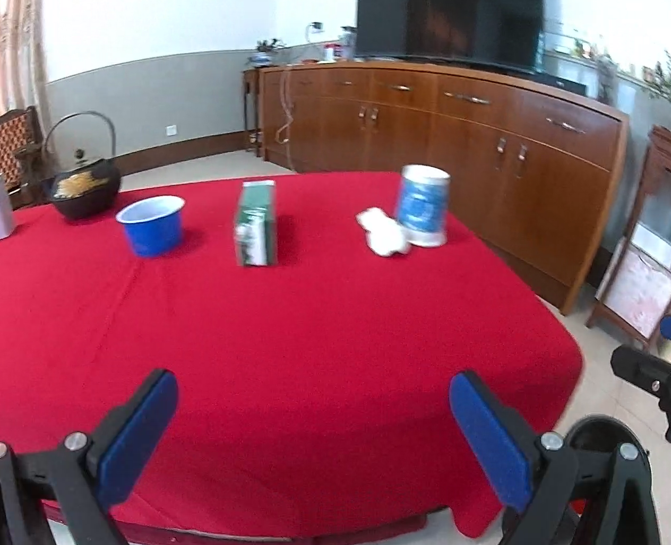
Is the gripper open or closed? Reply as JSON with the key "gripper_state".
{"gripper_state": "open"}
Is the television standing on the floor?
No, the television is on top of the long wooden cabinet.
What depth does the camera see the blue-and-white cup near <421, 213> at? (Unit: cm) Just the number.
37.0
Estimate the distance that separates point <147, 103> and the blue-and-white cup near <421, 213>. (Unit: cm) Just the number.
267.8
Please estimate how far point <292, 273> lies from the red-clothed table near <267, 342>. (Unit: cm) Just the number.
9.9
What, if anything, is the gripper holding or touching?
The gripper isn't holding anything.
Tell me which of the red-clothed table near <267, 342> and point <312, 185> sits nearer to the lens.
red-clothed table near <267, 342>
